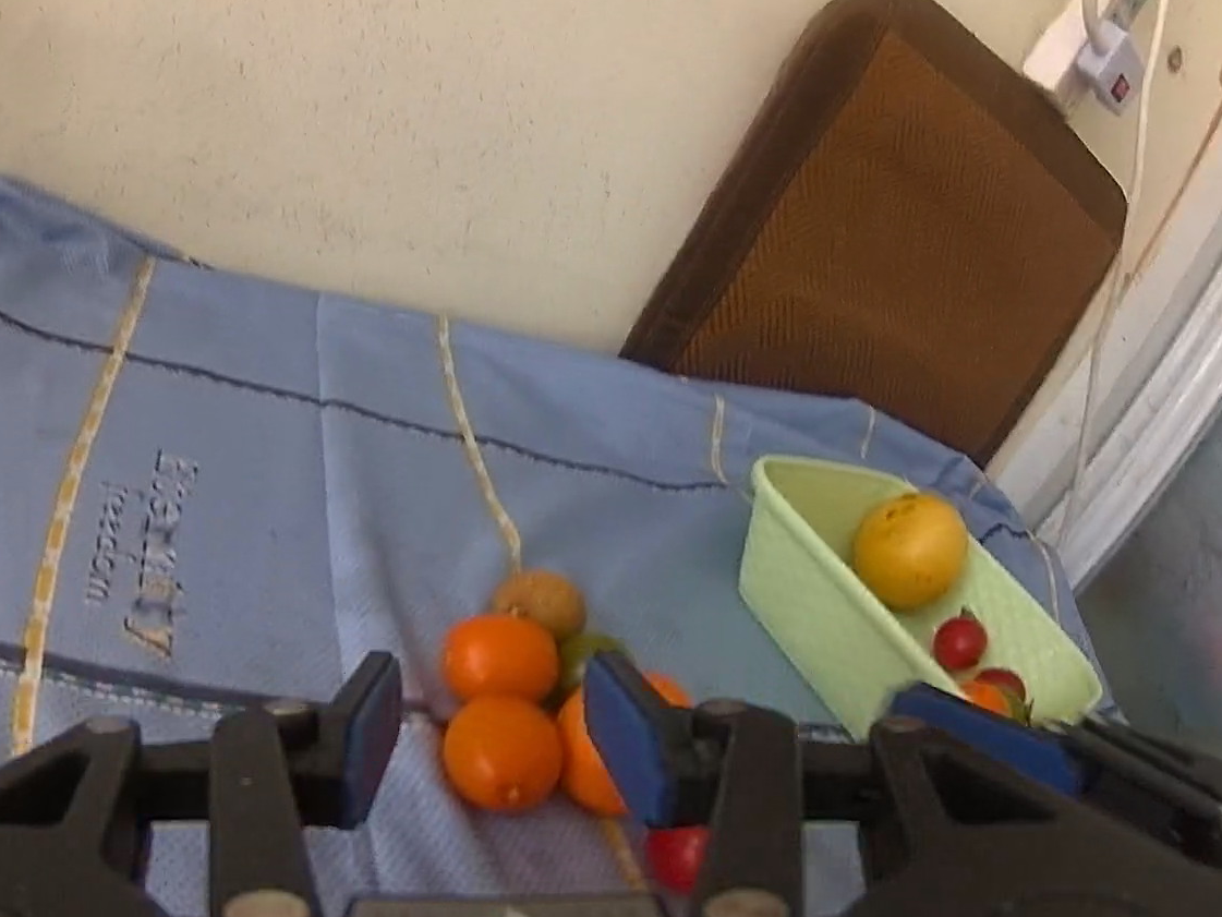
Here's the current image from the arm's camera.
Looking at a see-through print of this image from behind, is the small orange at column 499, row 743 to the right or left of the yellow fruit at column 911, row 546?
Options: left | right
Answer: right
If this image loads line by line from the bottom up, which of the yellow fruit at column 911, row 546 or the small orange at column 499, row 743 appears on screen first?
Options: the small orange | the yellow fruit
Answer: the small orange
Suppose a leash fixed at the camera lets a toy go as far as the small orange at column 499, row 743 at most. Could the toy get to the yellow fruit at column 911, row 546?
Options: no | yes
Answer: no
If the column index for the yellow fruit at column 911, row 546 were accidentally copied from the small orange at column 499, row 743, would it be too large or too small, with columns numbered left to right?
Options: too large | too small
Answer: too small
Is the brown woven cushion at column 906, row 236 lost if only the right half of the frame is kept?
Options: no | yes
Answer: no
